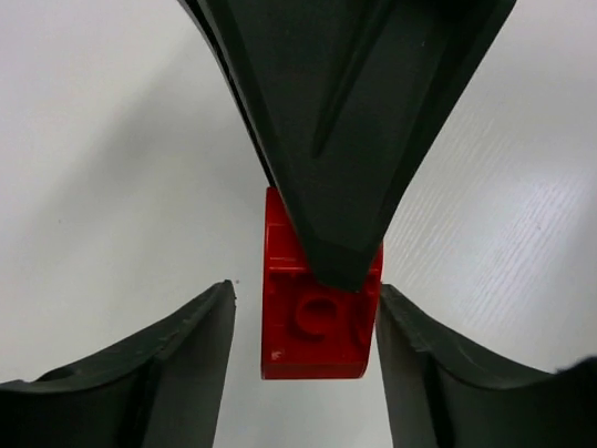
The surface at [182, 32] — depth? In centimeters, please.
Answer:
32.0
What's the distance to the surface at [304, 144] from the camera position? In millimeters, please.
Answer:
98
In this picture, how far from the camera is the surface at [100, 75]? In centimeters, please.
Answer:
31.6
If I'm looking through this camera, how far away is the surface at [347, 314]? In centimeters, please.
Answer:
11.8
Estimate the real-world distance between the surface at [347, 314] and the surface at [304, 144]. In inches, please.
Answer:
1.9
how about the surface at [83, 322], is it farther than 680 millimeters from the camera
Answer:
no
